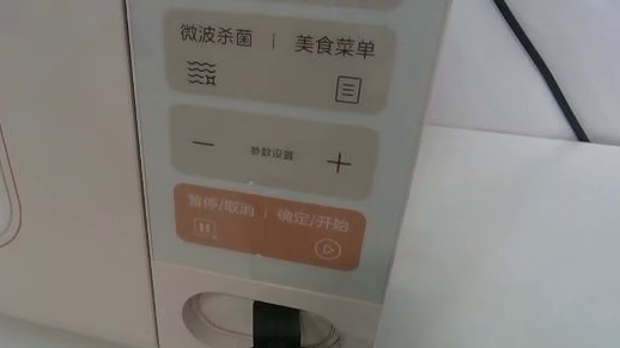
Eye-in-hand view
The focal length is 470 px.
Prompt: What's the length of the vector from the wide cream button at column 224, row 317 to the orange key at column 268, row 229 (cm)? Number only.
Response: 5.6

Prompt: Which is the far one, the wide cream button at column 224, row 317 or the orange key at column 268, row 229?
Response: wide cream button

